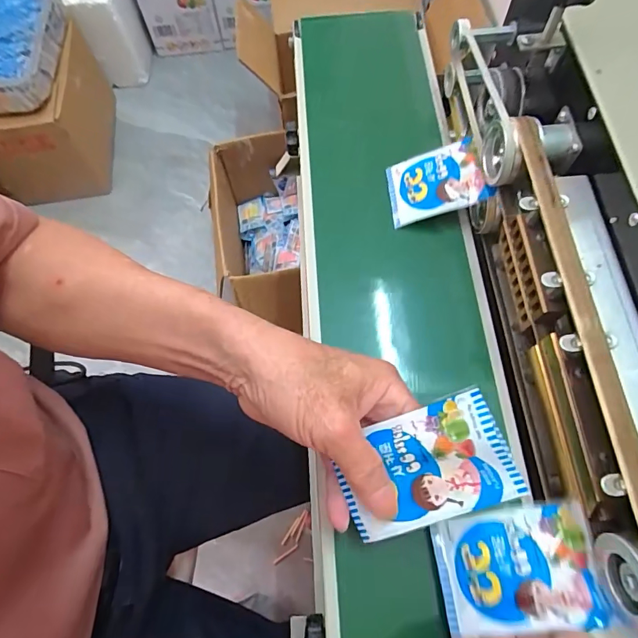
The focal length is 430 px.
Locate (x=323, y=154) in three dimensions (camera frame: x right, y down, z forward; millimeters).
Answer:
(8, -253, 659)

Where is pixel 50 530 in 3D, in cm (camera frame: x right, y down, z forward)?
(-17.8, 14.0, 28.5)

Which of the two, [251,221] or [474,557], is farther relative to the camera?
[251,221]

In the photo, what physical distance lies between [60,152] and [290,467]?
1048mm

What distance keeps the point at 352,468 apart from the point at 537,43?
337 mm

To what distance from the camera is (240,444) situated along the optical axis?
47.6cm

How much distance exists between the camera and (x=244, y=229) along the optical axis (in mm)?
1097

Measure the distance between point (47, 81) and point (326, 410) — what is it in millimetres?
1170

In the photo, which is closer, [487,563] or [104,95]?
[487,563]

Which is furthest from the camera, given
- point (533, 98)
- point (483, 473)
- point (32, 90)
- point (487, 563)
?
point (32, 90)

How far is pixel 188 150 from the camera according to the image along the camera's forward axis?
4.261 feet

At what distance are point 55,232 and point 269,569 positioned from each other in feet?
2.697

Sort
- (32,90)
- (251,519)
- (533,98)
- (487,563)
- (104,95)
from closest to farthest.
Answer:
(487,563)
(533,98)
(251,519)
(32,90)
(104,95)

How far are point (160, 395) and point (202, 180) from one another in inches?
37.47

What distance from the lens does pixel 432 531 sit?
28.8cm

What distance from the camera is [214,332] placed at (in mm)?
259

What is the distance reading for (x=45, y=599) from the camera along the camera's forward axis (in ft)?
0.898

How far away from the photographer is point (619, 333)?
26.5 centimetres

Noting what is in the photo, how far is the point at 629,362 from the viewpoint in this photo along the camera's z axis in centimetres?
25.7

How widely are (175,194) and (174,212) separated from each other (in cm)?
5.9

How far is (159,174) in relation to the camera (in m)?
1.279

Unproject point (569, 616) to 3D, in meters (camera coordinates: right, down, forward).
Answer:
(0.146, 0.173, 0.250)
